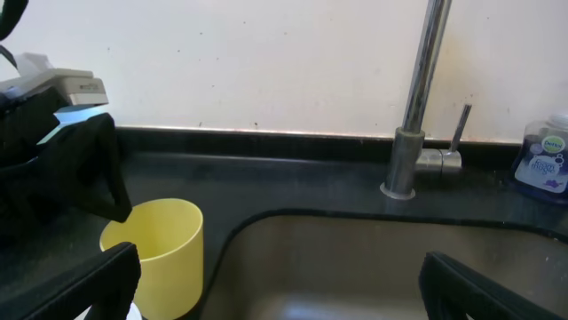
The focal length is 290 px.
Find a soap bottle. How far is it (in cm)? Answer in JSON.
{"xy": [539, 172], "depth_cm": 41.2}
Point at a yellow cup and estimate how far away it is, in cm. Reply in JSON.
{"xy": [162, 227], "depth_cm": 26.5}
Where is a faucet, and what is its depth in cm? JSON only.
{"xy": [413, 158], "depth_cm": 38.7}
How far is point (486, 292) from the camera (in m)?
0.066
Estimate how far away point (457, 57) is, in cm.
43.4
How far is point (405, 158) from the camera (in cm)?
38.9
